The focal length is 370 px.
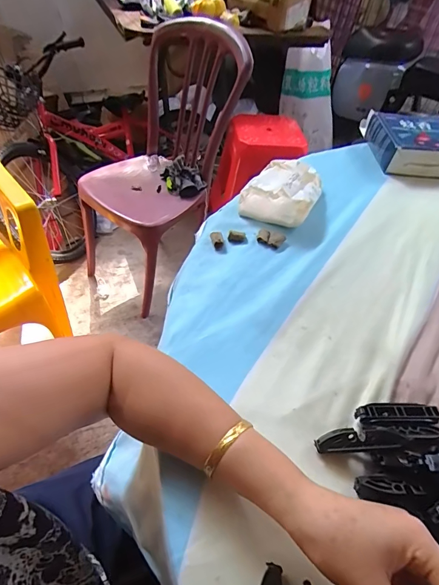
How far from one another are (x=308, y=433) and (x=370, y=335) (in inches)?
6.05

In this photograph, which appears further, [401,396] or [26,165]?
[26,165]

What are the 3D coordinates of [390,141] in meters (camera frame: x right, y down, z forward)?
(0.305, -0.269, 0.706)

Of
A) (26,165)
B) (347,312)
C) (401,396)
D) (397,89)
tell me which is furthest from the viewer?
(397,89)

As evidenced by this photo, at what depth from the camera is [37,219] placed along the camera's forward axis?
0.955 meters

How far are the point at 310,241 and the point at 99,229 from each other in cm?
157.0

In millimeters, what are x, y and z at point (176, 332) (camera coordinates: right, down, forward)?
(-50, 46, 420)

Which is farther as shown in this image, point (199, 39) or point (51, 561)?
point (199, 39)

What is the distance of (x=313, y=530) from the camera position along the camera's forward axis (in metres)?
0.227

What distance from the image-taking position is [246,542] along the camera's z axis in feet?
0.931

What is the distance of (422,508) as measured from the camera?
11.57 inches

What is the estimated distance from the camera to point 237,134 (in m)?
1.580

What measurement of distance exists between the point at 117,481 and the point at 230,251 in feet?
1.083

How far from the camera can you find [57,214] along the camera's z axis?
5.782 feet

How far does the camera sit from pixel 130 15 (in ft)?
5.616

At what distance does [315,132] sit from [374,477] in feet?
7.436

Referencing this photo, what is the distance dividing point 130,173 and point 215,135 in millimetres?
424

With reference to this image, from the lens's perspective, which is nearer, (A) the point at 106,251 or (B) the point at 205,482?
(B) the point at 205,482

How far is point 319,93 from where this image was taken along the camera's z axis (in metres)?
2.139

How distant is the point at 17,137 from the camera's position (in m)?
1.788

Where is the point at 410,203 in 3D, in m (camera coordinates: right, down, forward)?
(0.318, -0.146, 0.651)

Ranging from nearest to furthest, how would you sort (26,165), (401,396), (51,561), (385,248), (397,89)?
(51,561), (401,396), (385,248), (26,165), (397,89)

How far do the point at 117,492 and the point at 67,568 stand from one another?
123 millimetres
